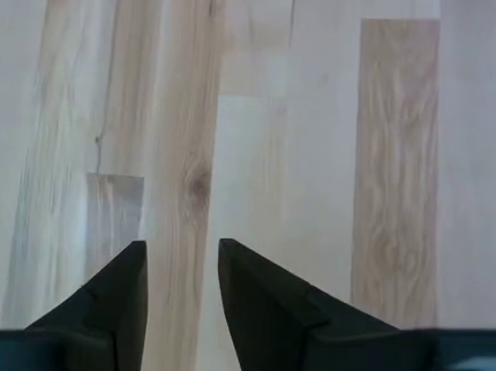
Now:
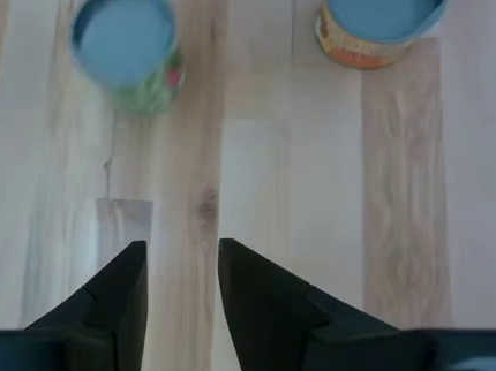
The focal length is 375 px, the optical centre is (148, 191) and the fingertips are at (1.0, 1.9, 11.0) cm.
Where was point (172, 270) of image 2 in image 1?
[161, 247]
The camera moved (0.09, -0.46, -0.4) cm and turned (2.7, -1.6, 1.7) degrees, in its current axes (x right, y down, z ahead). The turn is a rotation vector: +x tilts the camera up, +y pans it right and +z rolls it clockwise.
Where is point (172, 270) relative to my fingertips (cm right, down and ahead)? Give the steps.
Match in image 1: (161, 247)
Lens distortion: small
With the camera's turn undone = (161, 247) rotated by (-2.7, 1.6, -1.7) degrees = (174, 265)
Disparity in y = 265 − 270 = -5 px, too small to triangulate
Depth by eye ≈ 24.6 cm
Right of the camera = (x − centre x) × depth / focal length = (172 − 148) × 24.6 / 375 = 1.6 cm
Down from the camera = (y − centre y) × depth / focal length = (270 − 191) × 24.6 / 375 = 5.2 cm
From the fingertips = (right, down, depth) − fingertips = (1.6, 5.2, 24.6) − (1.0, 1.9, 11.0) = (0.6, 3.3, 13.6) cm
Between the fingers? no
